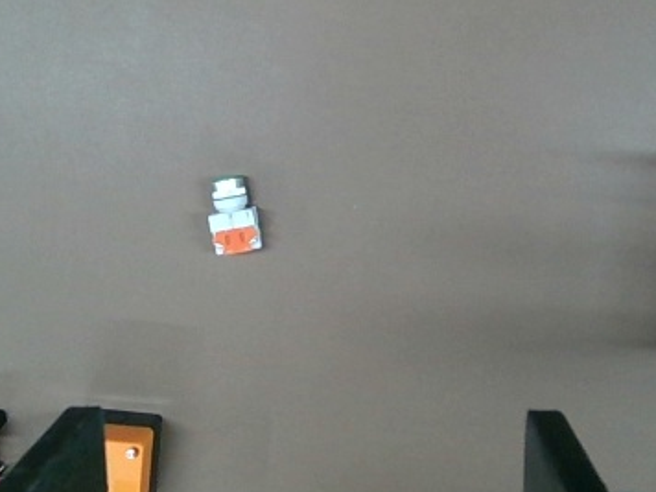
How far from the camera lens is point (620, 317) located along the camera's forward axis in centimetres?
62.2

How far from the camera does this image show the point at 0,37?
0.59 m

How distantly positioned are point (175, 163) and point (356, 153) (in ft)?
0.50

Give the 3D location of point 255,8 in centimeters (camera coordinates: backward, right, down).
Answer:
(-58.6, -6.1, -19.9)

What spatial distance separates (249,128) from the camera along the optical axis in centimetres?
60.1

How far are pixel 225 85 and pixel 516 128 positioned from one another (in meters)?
0.25

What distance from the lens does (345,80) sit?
0.59 meters

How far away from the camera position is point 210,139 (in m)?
0.60

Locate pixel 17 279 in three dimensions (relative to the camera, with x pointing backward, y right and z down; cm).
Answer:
(-62.2, -26.4, 2.7)

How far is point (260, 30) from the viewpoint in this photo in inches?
23.19

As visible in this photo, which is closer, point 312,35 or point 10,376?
point 312,35

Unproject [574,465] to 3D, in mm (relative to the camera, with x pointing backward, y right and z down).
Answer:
(-128, 44, 39)

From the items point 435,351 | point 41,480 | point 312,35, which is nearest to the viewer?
point 41,480

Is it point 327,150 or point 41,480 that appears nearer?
point 41,480

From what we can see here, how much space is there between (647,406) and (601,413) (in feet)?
0.14

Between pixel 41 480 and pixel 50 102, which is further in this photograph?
pixel 50 102

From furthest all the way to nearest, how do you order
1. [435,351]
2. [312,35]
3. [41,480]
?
[435,351]
[312,35]
[41,480]

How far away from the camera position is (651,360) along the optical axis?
62.7 centimetres

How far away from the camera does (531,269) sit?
617 millimetres

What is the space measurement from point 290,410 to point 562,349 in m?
0.24

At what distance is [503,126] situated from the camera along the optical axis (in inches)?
23.58

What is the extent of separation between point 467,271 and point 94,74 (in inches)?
14.06

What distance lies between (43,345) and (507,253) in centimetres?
40.7
